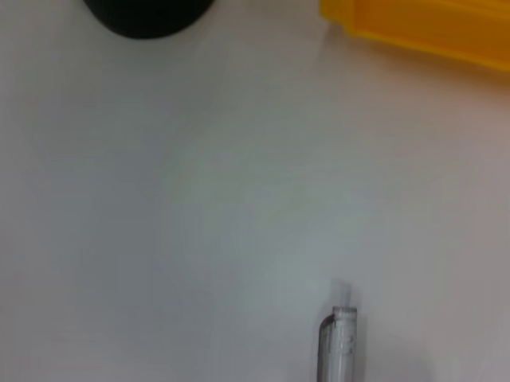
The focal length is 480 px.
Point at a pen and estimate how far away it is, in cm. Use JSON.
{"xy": [337, 346], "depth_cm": 20.8}
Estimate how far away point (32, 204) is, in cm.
24.9
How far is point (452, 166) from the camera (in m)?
0.227
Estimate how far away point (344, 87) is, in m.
0.243
